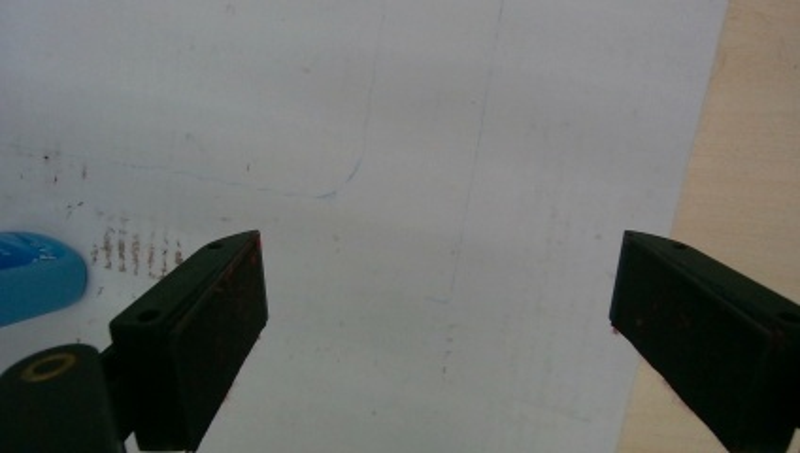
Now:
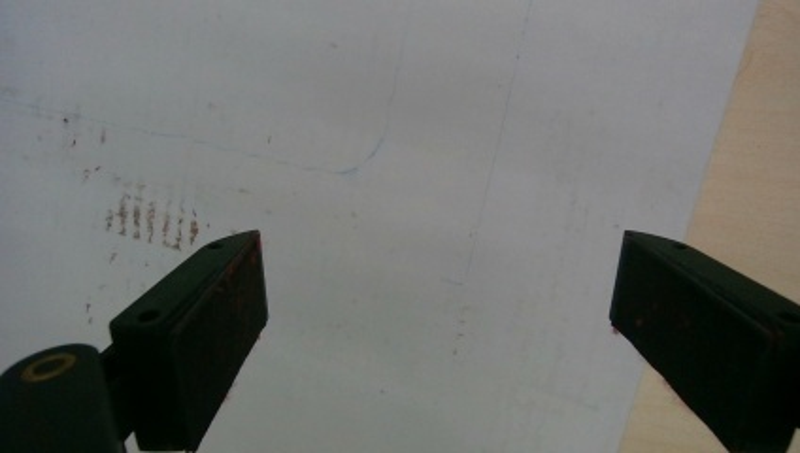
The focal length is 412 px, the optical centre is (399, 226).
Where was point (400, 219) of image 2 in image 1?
[383, 240]
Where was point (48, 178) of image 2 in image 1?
[31, 215]
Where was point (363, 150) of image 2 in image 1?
[341, 172]
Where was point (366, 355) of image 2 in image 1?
[357, 377]
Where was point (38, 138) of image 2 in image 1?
[20, 177]
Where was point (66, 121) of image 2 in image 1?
[47, 159]
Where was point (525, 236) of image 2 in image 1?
[508, 251]
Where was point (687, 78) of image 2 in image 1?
[660, 85]
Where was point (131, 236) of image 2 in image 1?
[116, 270]
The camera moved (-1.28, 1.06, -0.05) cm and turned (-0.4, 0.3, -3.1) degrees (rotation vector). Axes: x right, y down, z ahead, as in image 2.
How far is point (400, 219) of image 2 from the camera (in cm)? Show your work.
In image 1: (383, 240)
Lens distortion: small
With the camera's turn undone = (383, 240) rotated by (0.4, -0.3, 3.1) degrees = (380, 236)
Shift in x = 380 - 400 = -20 px
Pixels from centre = 380 - 399 = -19 px
Depth = (focal length · move right - pixels from centre · move ahead) / shift = (412 · (-1.28) - (-19) · (-0.05)) / (-20) = (-527.36 - 0.95) / (-20) = -528.31 / (-20) = 26.4 cm
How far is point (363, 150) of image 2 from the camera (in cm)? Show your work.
In image 1: (341, 172)
Lens distortion: small
With the camera's turn undone = (341, 172) rotated by (0.4, -0.3, 3.1) degrees = (342, 166)
Shift in x = 342 - 363 = -21 px
Pixels from centre = 342 - 399 = -57 px
Depth = (focal length · move right - pixels from centre · move ahead) / shift = (412 · (-1.28) - (-57) · (-0.05)) / (-21) = (-527.36 - 2.85) / (-21) = -530.21 / (-21) = 25.2 cm
